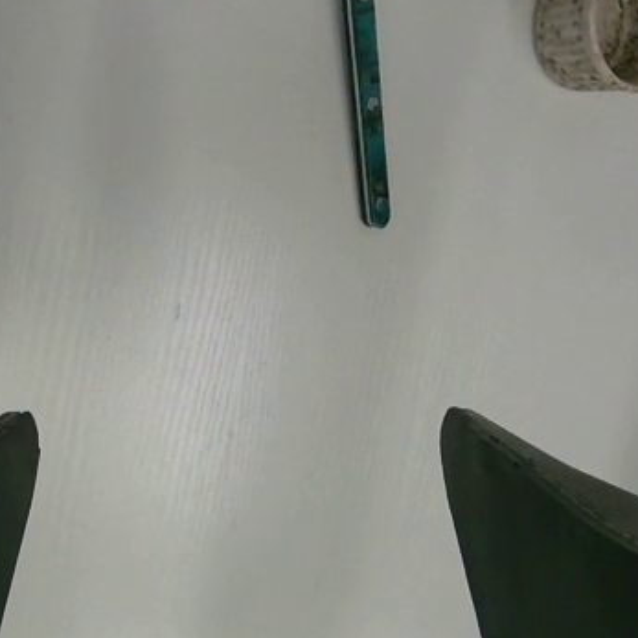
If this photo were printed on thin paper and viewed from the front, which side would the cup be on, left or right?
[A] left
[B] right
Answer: [B] right
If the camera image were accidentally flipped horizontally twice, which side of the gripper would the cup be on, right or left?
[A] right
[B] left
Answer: [A] right
